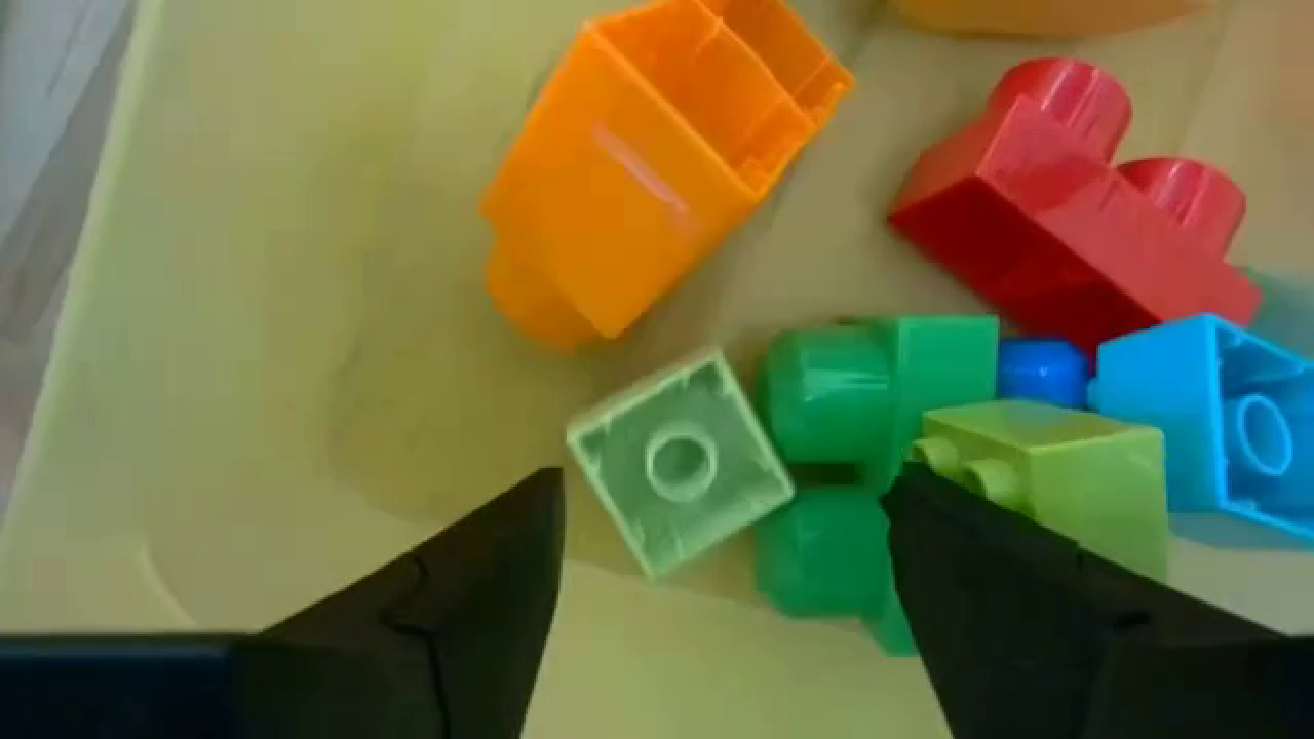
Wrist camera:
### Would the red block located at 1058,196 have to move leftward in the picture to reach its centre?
yes

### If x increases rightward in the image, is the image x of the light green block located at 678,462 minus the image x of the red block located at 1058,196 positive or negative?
negative

